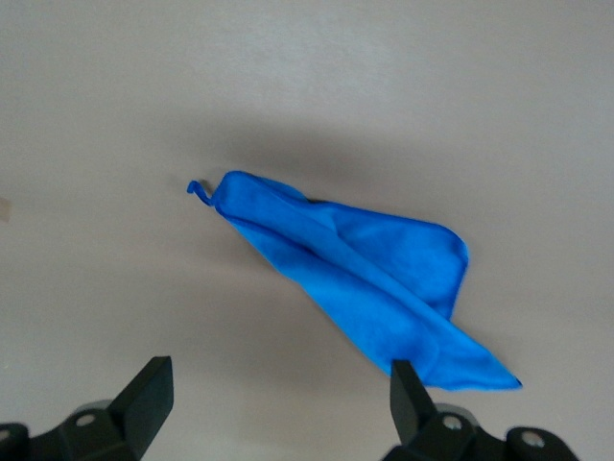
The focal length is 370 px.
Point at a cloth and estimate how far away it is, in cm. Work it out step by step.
Pixel: (385, 274)
Edges: (328, 314), (415, 220)
Apparent size = sqrt((415 - 328)**2 + (314 - 220)**2) = 128 px
Physical size ~ 12.7 cm
Distance from the camera = focal length * physical size / apparent size = 370 * 12.7 / 128 = 36.7 cm
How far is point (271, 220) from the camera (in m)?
0.347
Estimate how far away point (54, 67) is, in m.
0.309
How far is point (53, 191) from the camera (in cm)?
34.4
